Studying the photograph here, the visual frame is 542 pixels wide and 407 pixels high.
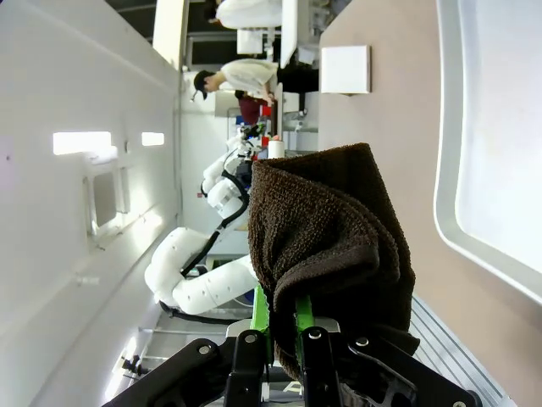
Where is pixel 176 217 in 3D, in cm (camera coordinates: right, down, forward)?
(-164.8, 11.7, 502.1)

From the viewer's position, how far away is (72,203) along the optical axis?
7.239ft

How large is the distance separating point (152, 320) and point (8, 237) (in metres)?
2.742

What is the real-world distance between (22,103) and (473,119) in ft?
7.749

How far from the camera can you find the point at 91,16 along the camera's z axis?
2121 mm

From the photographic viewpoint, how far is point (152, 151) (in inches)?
161.02

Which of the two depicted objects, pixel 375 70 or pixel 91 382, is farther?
pixel 91 382

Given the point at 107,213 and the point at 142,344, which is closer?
the point at 107,213

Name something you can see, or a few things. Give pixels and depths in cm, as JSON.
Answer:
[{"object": "dark brown cloth", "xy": [326, 246], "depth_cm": 12.0}]

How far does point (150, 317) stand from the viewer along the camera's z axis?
3.757 m

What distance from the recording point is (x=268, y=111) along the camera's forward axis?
2.503 m

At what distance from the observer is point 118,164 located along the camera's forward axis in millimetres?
3076

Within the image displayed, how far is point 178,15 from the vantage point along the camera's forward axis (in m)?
3.955

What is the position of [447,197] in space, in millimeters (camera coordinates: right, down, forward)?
(213, -15, 339)

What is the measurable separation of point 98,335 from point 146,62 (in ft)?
11.192

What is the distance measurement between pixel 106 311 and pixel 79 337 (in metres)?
0.558

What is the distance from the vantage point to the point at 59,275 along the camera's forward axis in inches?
77.14

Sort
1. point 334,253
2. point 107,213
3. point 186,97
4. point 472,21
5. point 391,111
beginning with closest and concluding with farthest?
1. point 334,253
2. point 472,21
3. point 391,111
4. point 107,213
5. point 186,97
